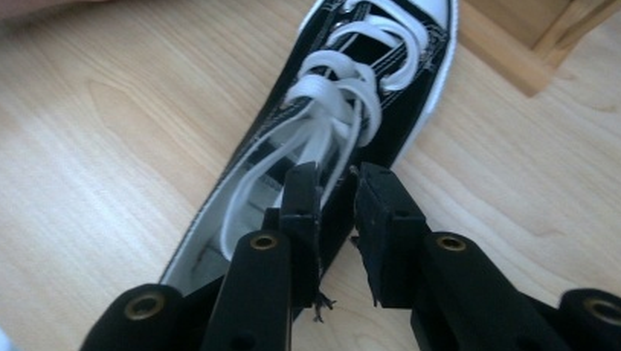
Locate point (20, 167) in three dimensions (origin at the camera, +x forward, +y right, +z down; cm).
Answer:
(19.4, -17.3, -0.5)

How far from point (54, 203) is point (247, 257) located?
185 mm

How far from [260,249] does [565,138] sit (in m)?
0.236

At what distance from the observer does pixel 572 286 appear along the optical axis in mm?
200

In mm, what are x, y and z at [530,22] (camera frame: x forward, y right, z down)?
(230, 151, -106)

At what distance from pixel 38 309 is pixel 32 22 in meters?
0.181

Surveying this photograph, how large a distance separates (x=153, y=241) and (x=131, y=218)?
0.74 inches

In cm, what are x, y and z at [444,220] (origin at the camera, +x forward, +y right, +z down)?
(20.2, 8.1, 2.7)

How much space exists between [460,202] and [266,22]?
17.2 cm

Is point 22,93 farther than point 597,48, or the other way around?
point 597,48

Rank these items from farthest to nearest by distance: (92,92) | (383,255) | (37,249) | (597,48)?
(597,48), (92,92), (37,249), (383,255)

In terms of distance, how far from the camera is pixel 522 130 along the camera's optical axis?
218 mm

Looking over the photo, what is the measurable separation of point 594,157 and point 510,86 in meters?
0.070

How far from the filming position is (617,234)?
0.208 metres

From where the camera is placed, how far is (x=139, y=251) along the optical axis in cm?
18.7

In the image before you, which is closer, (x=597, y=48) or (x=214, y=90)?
(x=214, y=90)

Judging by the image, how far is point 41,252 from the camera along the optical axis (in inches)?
7.24

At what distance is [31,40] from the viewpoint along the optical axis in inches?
8.32

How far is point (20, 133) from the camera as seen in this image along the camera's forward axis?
0.649ft

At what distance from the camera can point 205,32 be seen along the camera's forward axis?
0.220 meters

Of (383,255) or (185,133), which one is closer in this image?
(383,255)

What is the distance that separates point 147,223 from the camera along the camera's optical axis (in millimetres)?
191

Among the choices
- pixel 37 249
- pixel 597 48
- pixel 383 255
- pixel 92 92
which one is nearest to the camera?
pixel 383 255
